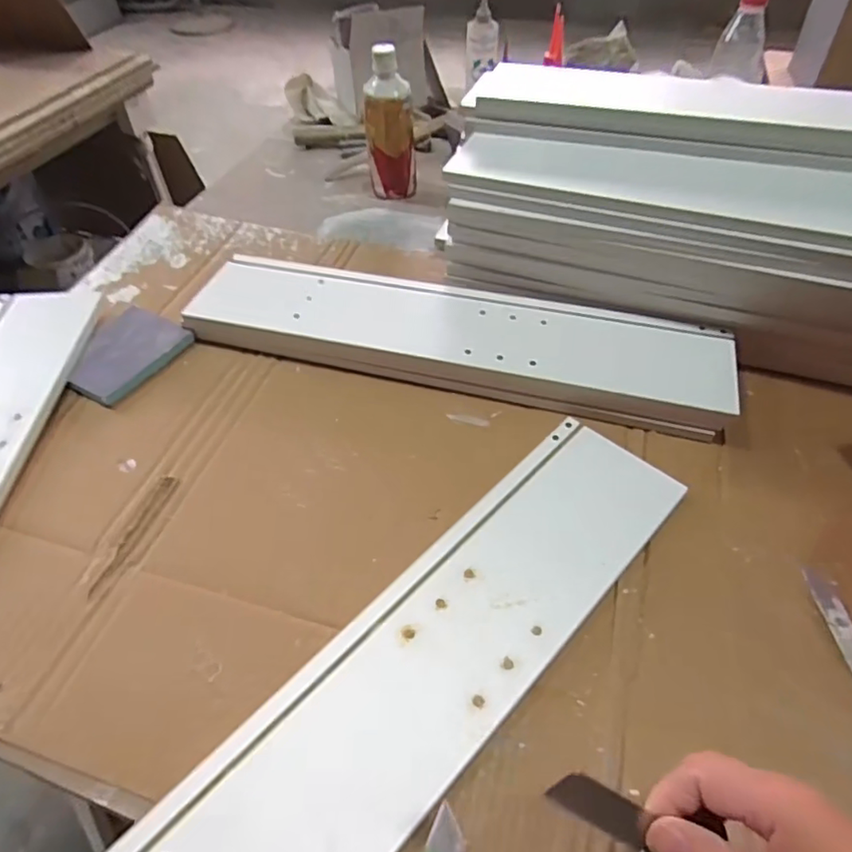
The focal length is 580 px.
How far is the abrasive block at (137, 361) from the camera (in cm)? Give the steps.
Endpoints: (74, 390), (166, 319)
Actual span ≈ 12.5 cm
Span in the image = √((166 − 74)² + (390 − 319)²) = 116 px
Depth = focal length × actual span / span in the image = 580 × 12.5 / 116 = 62.5 cm
